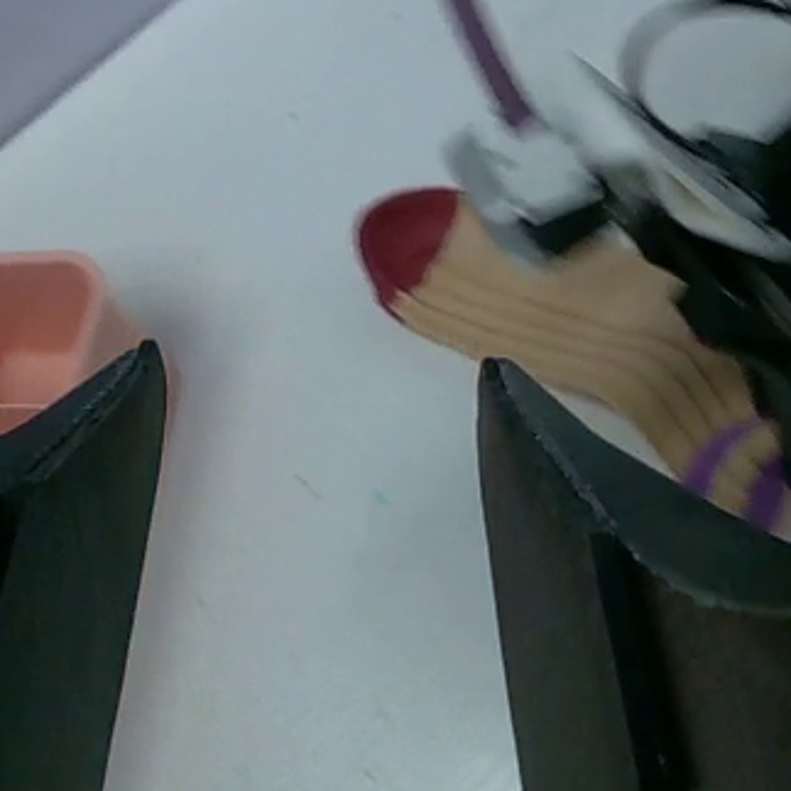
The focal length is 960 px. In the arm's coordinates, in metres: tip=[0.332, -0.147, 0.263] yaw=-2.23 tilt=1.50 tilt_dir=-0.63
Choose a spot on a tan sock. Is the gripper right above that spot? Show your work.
Tan sock: at (588, 319)
Where the gripper would land: (556, 692)
Gap right in the picture ≈ 0.029 m
Gap up in the picture ≈ 0.137 m
Picture right, in the arm's axes = (cos(yaw), sin(yaw)) = (cos(-2.23), sin(-2.23)) = (-0.612, -0.790)
Picture up, in the arm's axes = (-sin(yaw), cos(yaw)) = (0.790, -0.612)
Move = gap right × picture right + gap up × picture up = 0.029 × (-0.612, -0.790) + 0.137 × (0.790, -0.612) = (0.090, -0.107) m
New position = tip + move = (0.332, -0.147) + (0.090, -0.107) = (0.422, -0.254) m
Length of the move = √(0.090² + (-0.107)²) = 0.140 m
Lined up (within 0.02 m)? 0.140 ≥ 0.02, so no
